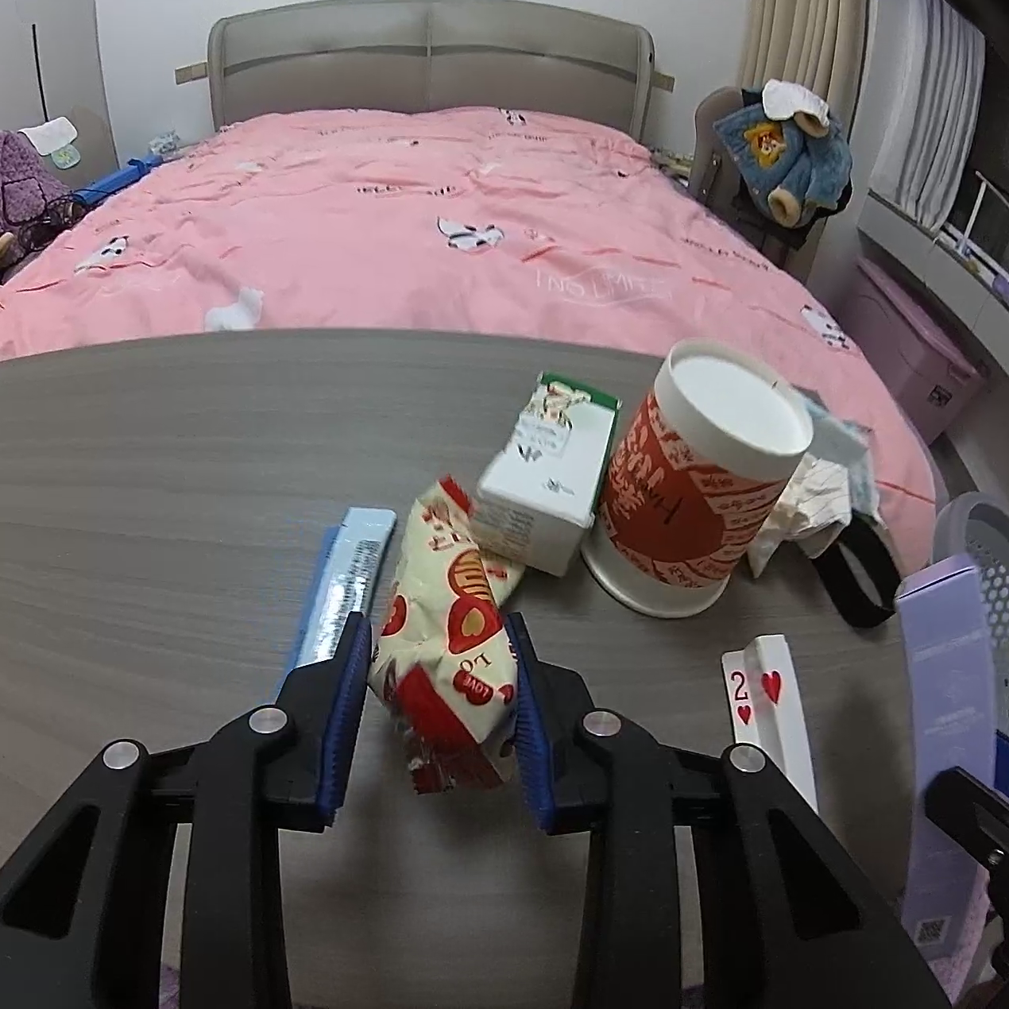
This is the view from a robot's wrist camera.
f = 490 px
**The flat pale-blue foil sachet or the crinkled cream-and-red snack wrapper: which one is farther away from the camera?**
Farther: the flat pale-blue foil sachet

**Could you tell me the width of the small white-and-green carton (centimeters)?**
Probably around 3.6 centimetres.

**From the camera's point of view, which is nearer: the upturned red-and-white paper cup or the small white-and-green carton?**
The upturned red-and-white paper cup, I think.

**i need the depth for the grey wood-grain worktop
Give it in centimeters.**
Approximately 18.0 centimetres.

